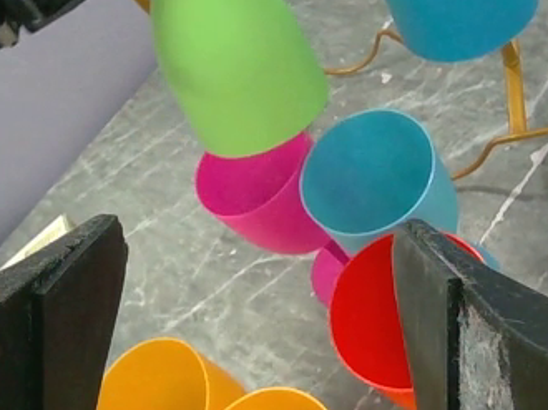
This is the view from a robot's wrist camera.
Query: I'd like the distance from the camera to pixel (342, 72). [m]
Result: 0.651 m
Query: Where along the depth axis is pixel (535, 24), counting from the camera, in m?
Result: 0.564 m
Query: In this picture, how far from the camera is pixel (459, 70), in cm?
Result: 58.2 cm
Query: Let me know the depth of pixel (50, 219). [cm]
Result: 78.0 cm
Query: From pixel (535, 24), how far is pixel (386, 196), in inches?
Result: 10.3 in
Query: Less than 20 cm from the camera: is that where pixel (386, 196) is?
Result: no
